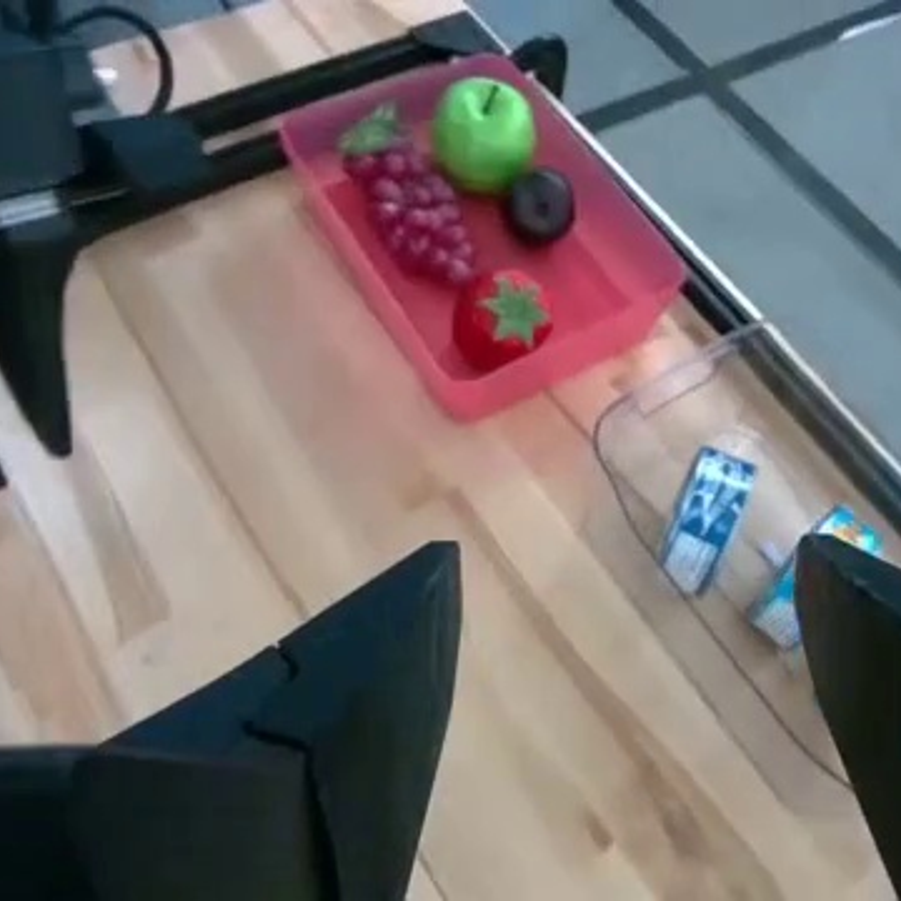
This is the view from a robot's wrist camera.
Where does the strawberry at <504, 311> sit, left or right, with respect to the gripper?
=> Left
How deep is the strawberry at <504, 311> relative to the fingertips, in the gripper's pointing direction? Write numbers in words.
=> Forty-two centimetres
